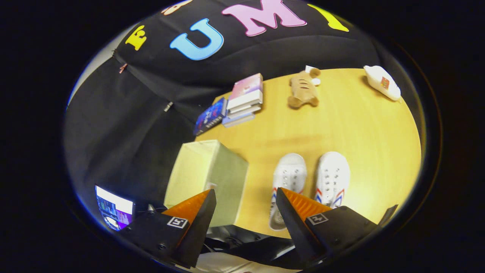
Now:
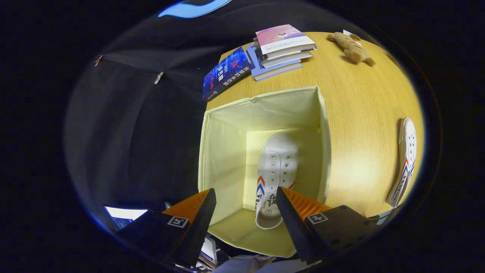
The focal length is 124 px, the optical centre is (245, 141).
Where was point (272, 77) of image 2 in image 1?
[234, 125]
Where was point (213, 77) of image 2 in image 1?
[202, 119]
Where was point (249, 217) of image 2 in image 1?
hidden
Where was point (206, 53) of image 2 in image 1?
[206, 93]
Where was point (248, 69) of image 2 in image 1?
[221, 118]
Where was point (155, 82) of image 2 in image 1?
[165, 110]
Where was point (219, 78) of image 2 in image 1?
[205, 121]
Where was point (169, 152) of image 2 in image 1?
[163, 167]
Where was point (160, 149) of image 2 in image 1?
[156, 163]
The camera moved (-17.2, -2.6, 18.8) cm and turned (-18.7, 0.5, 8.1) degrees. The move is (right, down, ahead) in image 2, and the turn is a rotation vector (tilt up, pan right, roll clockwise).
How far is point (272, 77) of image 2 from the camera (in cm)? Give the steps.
Match in image 1: (234, 125)
Lens distortion: too large to triangulate
Depth: about 35.4 cm
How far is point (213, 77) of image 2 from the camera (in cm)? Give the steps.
Match in image 1: (202, 119)
Lens distortion: too large to triangulate
Depth: about 45.8 cm
